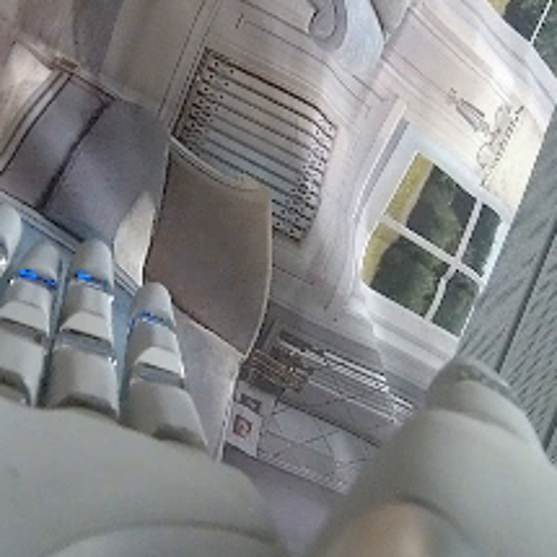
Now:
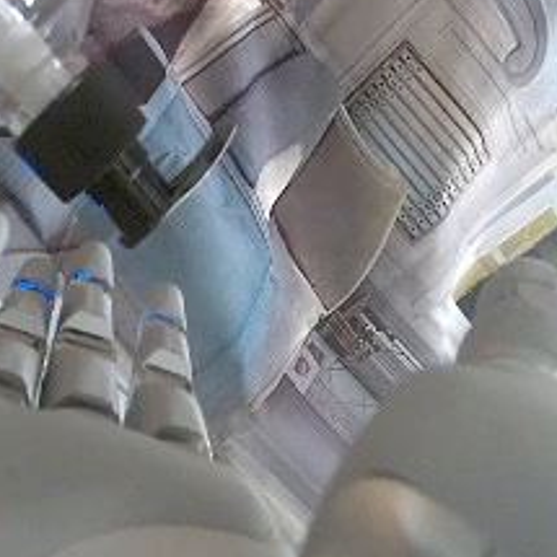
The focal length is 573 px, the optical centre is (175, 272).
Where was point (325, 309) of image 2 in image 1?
[241, 353]
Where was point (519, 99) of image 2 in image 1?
[340, 61]
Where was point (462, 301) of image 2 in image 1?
[375, 282]
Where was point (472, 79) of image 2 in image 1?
[286, 59]
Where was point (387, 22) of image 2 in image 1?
[181, 38]
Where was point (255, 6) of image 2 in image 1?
[44, 76]
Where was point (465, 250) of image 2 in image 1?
[354, 230]
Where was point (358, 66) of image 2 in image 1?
[171, 92]
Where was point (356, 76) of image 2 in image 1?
[173, 103]
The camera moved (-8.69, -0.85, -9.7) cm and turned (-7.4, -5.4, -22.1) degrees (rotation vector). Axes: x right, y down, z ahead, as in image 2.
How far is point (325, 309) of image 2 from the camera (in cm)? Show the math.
In image 1: (241, 353)
Lens distortion: small, but non-square pixels can throw off triangulation
Depth ≈ 81.4 cm
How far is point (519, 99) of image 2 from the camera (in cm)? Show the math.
In image 1: (340, 61)
Lens distortion: small, but non-square pixels can throw off triangulation
Depth ≈ 69.6 cm
